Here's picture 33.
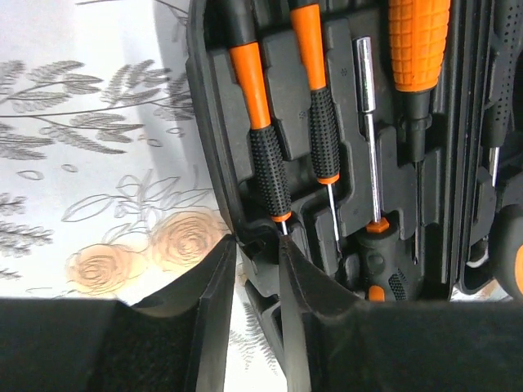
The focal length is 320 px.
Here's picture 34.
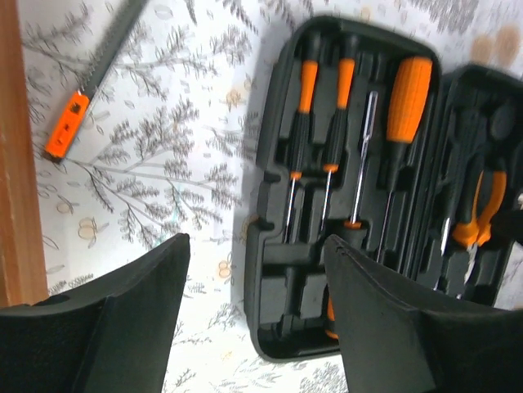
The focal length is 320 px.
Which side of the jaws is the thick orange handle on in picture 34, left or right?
Left
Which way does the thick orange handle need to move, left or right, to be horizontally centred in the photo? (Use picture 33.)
Left
